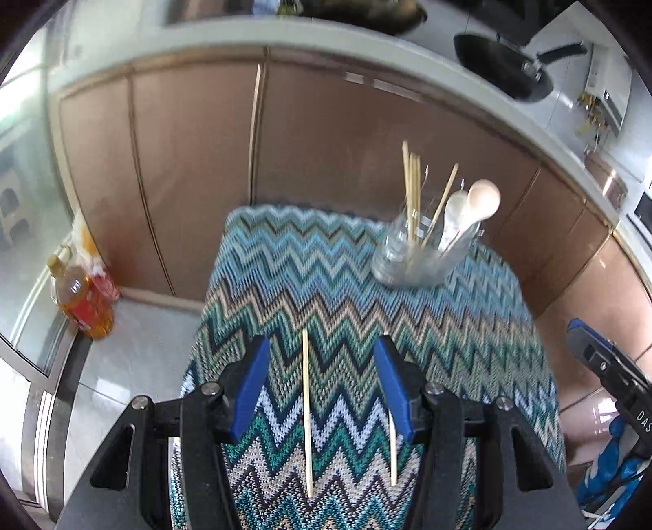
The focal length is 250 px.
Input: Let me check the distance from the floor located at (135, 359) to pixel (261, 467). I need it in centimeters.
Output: 70.5 centimetres.
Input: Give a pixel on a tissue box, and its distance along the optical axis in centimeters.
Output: I can't see the tissue box here.
